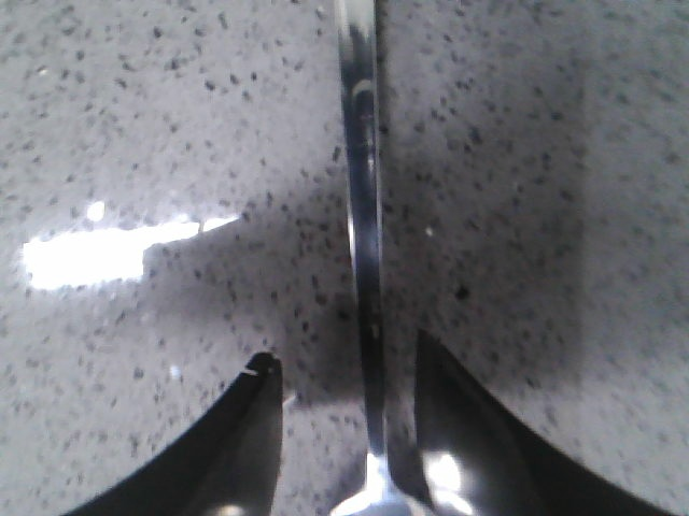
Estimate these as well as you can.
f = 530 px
What about the spoon, within 1.1 inches of the jaw tips? Return JSON.
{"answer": false}
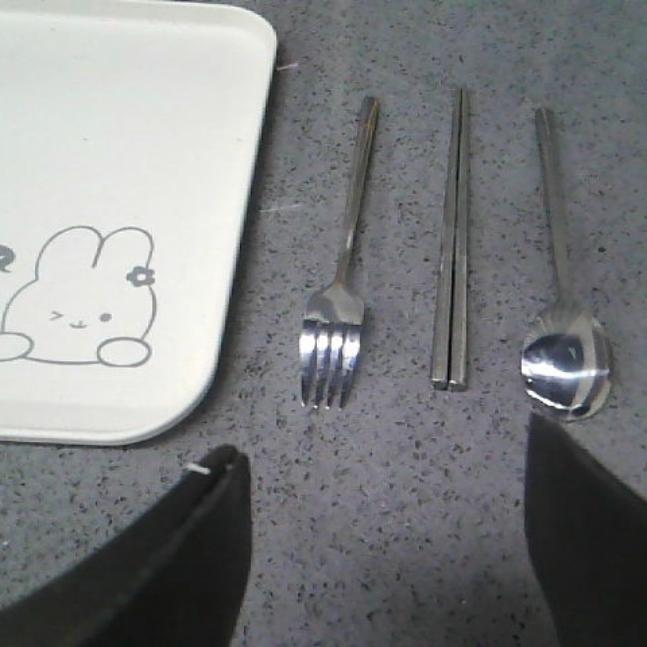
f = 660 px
What about the spoon, within 10 inches of the jaw tips? Return JSON.
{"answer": true}
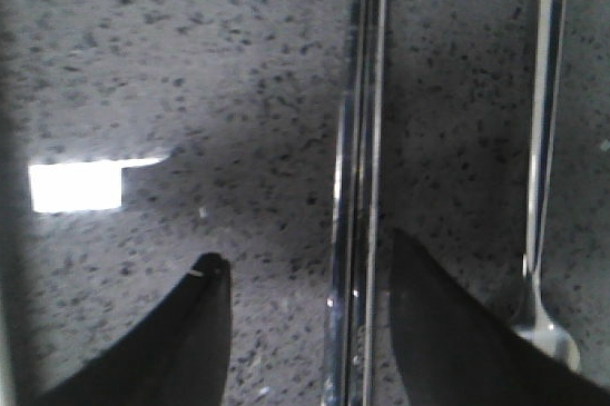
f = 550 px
What about the spoon at (x=532, y=322), within 1 inch of the jaw tips? Return JSON.
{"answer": false}
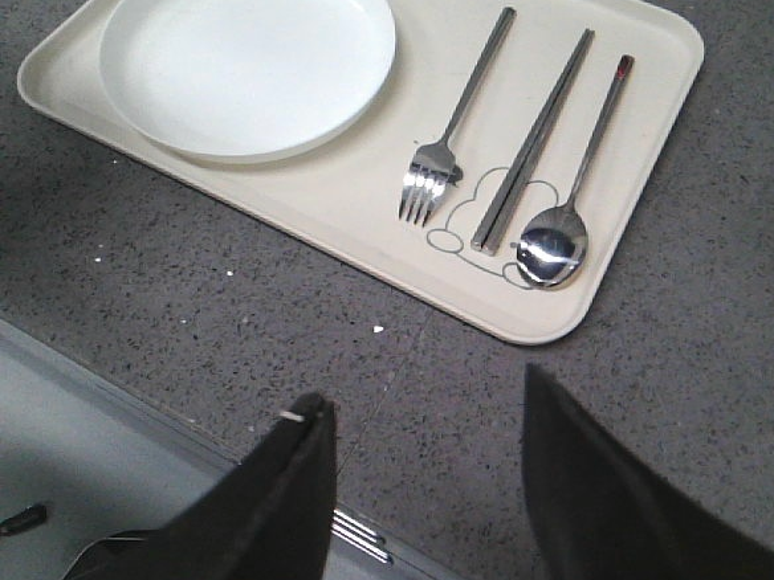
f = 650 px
What about the fork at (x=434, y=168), within 20 inches of the jaw tips? Return JSON.
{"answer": true}
